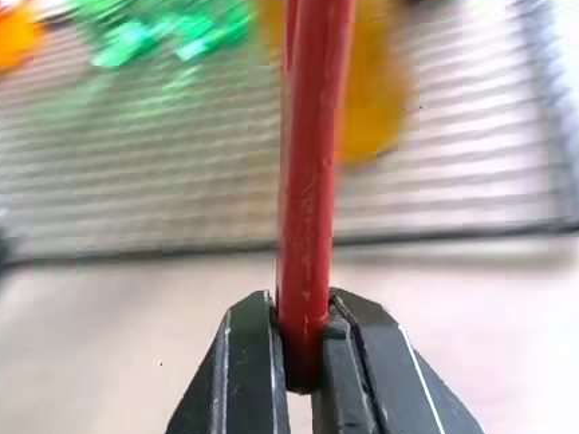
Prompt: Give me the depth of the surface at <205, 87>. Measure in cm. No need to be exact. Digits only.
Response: 30

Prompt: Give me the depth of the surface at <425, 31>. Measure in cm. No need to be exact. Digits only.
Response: 27

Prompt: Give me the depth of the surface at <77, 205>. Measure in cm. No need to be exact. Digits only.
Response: 26

